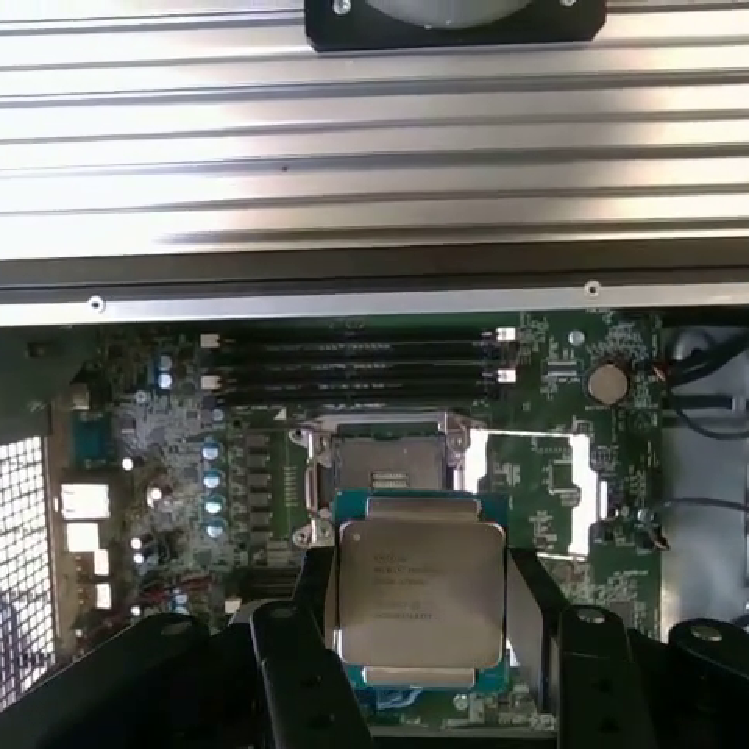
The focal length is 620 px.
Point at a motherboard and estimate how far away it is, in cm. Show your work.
Location: (233, 429)
Edge pixels: (114, 473), (657, 473)
Size in the image = 657 - 114 = 543 px
Real size ~ 28.3 cm
Depth = focal length * real size / size in the image = 620 * 28.3 / 543 = 32.3 cm
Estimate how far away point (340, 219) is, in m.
0.339
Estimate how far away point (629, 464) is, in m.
0.323
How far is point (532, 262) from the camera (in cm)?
16.8
